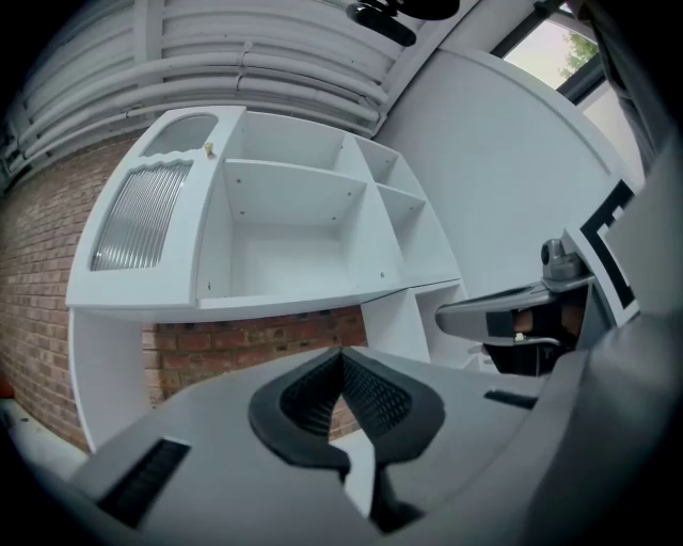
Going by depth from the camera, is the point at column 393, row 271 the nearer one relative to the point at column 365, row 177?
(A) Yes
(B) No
A
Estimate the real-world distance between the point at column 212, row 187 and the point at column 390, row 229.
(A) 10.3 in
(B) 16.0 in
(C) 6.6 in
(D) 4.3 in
B
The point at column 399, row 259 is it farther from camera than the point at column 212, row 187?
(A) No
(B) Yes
B
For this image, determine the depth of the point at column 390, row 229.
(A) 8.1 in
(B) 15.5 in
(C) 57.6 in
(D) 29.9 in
B
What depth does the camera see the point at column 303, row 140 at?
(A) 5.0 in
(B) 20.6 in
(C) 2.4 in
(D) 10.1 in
B
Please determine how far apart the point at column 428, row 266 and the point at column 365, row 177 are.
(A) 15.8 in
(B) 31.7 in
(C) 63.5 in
A
